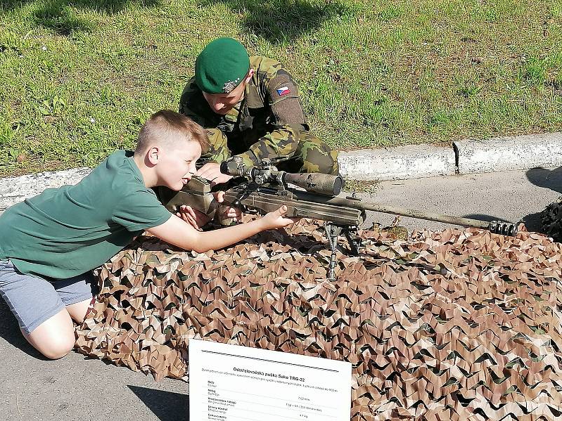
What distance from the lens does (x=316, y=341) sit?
2844 millimetres

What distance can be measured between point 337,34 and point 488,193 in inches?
114

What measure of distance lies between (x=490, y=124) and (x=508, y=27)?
6.56 feet

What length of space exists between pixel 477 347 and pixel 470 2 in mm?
6223

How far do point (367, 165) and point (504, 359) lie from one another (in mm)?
3079

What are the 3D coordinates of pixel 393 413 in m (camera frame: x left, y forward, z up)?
(-0.44, 2.70, -0.80)

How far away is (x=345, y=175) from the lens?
5.51m

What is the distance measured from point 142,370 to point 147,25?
16.3 feet

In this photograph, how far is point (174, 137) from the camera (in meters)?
3.21

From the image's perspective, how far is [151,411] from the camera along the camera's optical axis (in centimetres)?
296

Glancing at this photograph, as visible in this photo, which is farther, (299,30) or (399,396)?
(299,30)

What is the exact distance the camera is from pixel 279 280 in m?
3.01

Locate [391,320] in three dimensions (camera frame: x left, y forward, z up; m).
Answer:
(-0.44, 2.73, -0.43)

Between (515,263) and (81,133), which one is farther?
(81,133)

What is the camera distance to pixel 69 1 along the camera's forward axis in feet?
24.8

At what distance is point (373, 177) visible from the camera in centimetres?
551

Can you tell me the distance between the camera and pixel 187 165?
3267mm

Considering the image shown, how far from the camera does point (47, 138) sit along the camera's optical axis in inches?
226

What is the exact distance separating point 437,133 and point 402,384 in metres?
3.64

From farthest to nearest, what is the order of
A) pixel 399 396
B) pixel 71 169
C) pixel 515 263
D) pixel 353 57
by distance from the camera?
pixel 353 57 → pixel 71 169 → pixel 515 263 → pixel 399 396

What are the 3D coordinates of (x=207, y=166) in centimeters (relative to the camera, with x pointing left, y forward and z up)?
(39, 359, 23)

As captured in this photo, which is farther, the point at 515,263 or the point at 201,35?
the point at 201,35

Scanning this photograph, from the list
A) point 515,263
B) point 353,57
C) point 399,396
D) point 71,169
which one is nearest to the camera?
point 399,396
